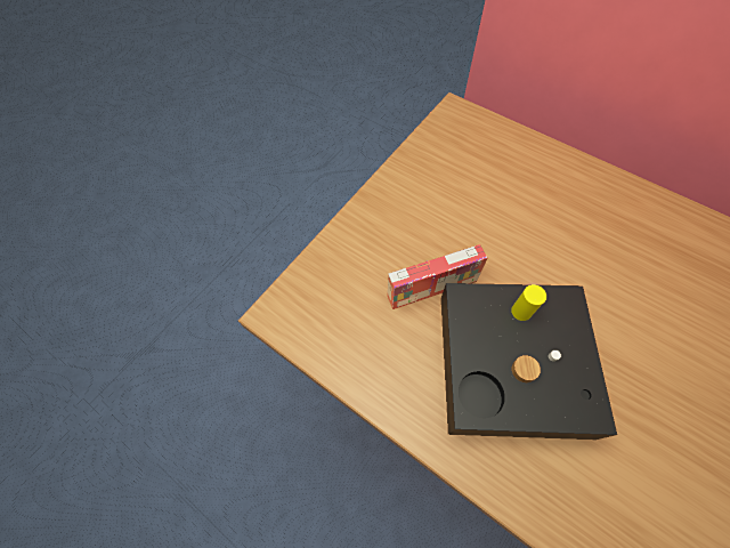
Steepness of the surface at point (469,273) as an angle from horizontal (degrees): 90°
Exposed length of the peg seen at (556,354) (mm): 10 mm
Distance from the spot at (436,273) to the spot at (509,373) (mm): 148 mm
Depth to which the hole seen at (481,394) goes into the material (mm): 16 mm
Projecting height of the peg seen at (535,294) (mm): 51 mm
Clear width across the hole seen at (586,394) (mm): 12 mm
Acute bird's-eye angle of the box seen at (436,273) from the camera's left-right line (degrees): 19°
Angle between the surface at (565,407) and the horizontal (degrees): 0°
